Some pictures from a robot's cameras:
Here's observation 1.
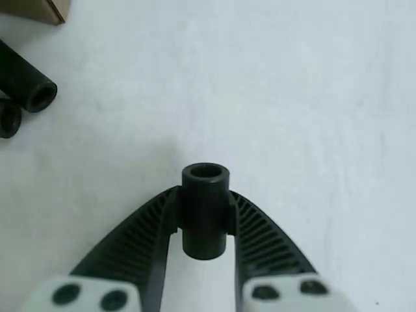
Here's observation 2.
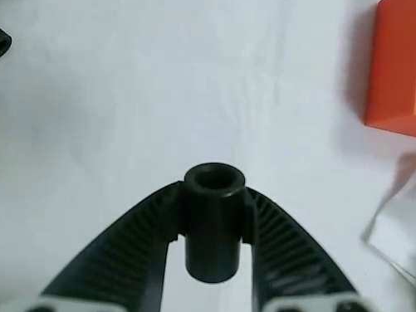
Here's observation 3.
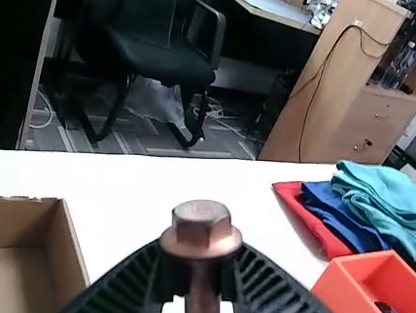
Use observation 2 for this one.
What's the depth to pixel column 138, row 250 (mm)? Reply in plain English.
The distance from the camera to pixel column 138, row 250 is 97 mm.
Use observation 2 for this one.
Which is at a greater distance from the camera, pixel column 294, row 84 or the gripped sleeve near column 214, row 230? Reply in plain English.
Depth comparison of pixel column 294, row 84 and the gripped sleeve near column 214, row 230: the farther is pixel column 294, row 84.
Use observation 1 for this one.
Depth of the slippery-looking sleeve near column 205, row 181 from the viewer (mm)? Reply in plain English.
The distance between the lens and the slippery-looking sleeve near column 205, row 181 is 112 mm.
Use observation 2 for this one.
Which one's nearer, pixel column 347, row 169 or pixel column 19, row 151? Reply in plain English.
Looking at pixel column 347, row 169 and pixel column 19, row 151, the camera sits closer to pixel column 19, row 151.
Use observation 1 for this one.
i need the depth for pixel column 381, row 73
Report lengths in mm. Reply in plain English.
The distance between the lens and pixel column 381, row 73 is 167 mm.
